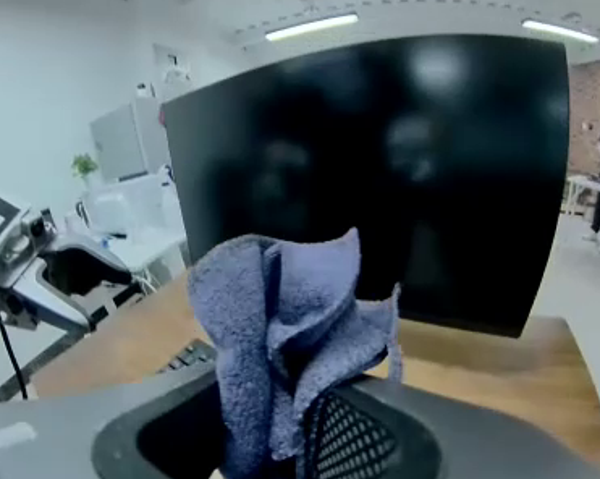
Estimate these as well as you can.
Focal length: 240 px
Input: Is distance camera to the crumpled blue cloth located at (280, 335) smaller than 3.4 centimetres?
Output: nope
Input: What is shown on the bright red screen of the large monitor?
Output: The screen of the large monitor is not bright red; it is dark and shows only faint reflections.
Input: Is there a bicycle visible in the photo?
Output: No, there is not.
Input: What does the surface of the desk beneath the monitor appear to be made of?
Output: The desk surface appears to be made of wood or a wood-effect laminate.
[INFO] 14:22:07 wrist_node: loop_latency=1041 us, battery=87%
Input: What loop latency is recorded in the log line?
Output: The recorded loop latency is 1041 us.
